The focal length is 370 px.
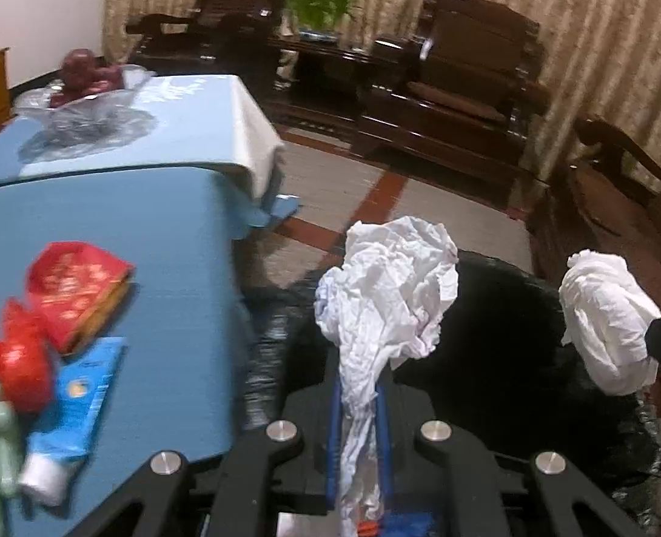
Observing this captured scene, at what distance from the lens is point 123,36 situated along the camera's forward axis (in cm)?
268.9

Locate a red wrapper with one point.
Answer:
[19,364]

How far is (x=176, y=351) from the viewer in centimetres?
25.1

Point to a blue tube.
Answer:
[70,418]

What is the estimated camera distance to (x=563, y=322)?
0.304 m

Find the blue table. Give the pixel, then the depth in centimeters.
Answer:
(173, 236), 34.9 centimeters

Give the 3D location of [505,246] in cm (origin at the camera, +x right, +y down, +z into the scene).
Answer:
(70.8, -9.3, 139.6)

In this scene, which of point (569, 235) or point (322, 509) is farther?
point (569, 235)

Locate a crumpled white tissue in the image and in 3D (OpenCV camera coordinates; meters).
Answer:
(385, 297), at (0.017, 0.009, 0.111)

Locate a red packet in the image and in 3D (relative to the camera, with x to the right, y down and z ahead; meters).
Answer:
(73,291), at (-0.202, 0.018, 0.242)

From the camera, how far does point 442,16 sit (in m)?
1.757

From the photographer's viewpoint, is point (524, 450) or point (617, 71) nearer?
point (524, 450)

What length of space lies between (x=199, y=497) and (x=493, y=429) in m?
0.381

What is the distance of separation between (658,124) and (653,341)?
2624 mm

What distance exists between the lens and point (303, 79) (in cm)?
219.2

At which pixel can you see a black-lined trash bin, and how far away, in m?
[507, 309], 0.334 m

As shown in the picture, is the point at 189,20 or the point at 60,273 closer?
the point at 60,273

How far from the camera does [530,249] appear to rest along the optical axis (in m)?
1.396

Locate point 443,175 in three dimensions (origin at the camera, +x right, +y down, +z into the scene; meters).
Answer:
(0.573, -0.476, 1.803)

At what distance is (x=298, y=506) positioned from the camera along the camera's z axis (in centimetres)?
6.4

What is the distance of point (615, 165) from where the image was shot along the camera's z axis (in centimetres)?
113.8

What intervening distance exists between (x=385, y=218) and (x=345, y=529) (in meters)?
1.344

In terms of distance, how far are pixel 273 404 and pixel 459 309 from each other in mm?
220
